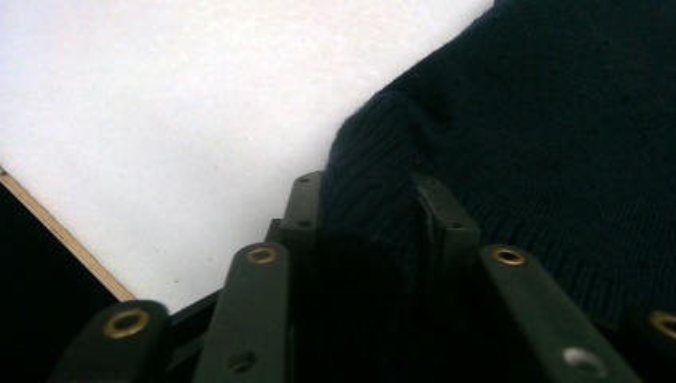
<question>Distance of the cloth at (558, 120) from the lens? Measure in cm.</question>
<answer>Roughly 16.5 centimeters.</answer>
<question>At what distance from the camera does the point at (369, 249) appear? Measure in cm.</question>
<answer>8.2 centimeters, roughly.</answer>
<question>Depth to the point at (220, 176), please. Measure in cm.</question>
<answer>The point at (220, 176) sits about 12.6 centimeters away.</answer>
<question>Could you check if the point at (282, 37) is closer to the camera than 40 centimeters? (Y/N)</question>
<answer>Y.</answer>
<question>Distance between the cloth at (558, 120) and the point at (282, 37) please
Measure in cm.</question>
<answer>Approximately 13.7 centimeters.</answer>
<question>Which is nearer in depth, the point at (546, 195) or the point at (533, 117)?</question>
<answer>That's the point at (546, 195).</answer>
